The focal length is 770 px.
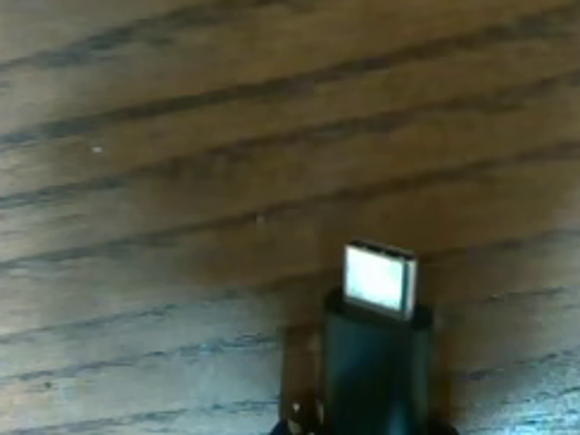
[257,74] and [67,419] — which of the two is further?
[67,419]

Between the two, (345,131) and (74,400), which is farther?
(74,400)

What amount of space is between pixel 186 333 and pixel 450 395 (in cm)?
3.2

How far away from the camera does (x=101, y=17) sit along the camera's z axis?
0.078 meters

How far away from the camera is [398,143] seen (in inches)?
3.11

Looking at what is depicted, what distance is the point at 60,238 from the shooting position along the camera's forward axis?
90mm

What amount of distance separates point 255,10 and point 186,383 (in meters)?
0.046

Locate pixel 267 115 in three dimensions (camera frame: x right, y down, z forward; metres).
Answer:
(-0.002, -0.011, 0.080)

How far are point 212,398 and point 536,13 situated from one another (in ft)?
0.192

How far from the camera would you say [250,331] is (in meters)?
0.092

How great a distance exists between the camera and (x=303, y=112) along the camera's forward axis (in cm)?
7.9

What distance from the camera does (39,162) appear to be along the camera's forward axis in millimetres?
86

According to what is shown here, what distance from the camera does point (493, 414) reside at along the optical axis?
92mm

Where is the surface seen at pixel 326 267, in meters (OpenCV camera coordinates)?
(0.004, 0.005, 0.086)

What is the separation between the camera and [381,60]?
75 mm

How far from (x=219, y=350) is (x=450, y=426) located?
0.028m

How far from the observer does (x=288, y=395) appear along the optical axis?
95mm

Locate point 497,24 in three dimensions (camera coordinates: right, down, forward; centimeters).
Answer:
(2.0, -1.9, 7.2)
